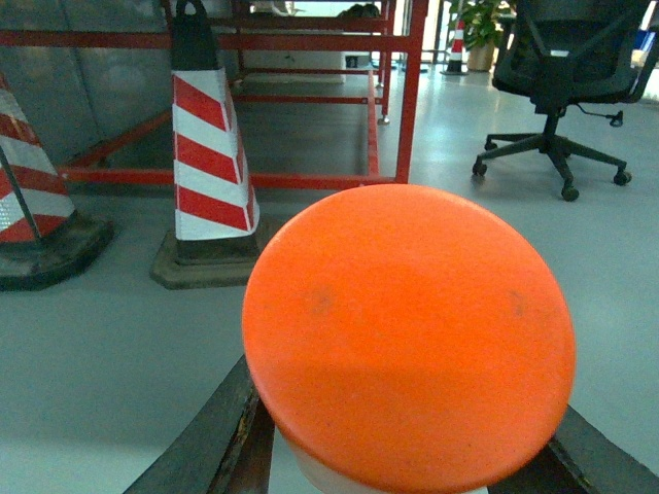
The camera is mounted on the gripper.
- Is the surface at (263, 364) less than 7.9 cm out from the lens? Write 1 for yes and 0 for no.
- 1
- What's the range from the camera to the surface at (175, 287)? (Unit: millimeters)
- around 1070 mm
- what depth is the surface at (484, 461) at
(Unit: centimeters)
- around 5.9 cm
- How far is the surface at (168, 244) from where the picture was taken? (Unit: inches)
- around 47.2 in
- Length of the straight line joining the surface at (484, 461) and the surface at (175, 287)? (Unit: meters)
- around 1.102 m
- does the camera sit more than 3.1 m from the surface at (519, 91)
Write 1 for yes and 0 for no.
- 0
